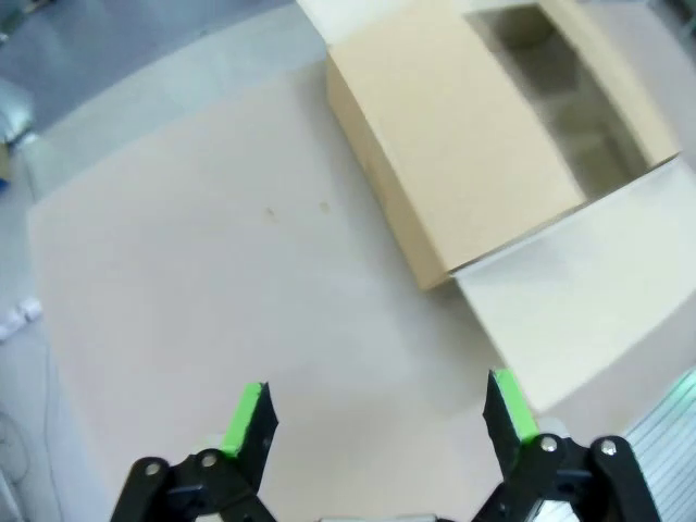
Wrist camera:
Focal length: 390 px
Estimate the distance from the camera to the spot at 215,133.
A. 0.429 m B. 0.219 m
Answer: A
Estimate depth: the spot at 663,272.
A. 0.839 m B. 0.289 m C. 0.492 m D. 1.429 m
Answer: B
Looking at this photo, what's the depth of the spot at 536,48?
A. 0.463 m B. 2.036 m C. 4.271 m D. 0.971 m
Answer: A
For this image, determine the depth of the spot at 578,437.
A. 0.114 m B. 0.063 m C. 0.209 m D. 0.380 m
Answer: D
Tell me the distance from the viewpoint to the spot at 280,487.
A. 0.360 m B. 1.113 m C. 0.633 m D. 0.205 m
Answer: A
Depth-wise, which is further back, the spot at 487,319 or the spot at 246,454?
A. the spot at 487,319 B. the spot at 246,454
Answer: A
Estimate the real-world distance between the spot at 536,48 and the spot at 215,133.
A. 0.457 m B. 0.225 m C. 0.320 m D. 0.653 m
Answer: A
